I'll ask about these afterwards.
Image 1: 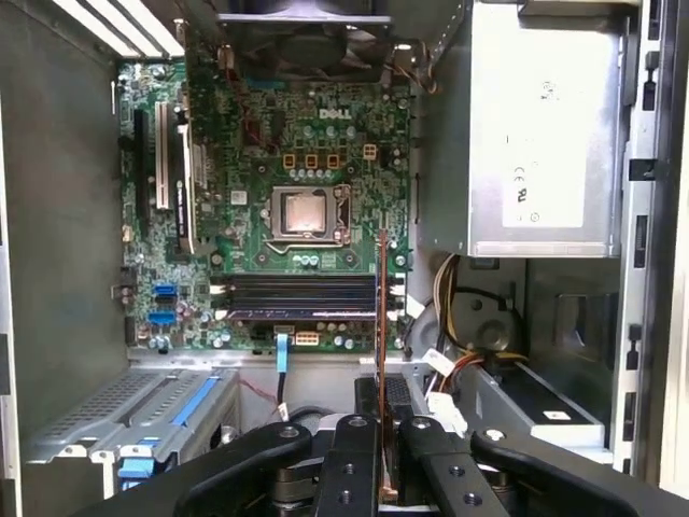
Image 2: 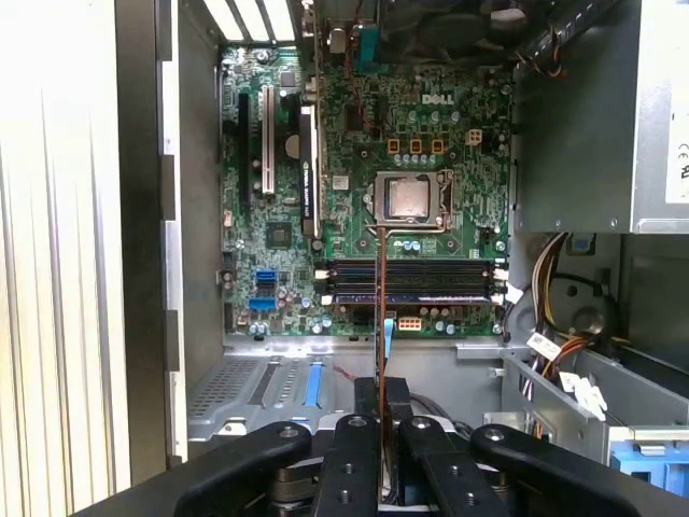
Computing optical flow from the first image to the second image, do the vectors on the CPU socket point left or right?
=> right
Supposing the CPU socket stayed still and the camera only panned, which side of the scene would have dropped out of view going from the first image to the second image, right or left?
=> right
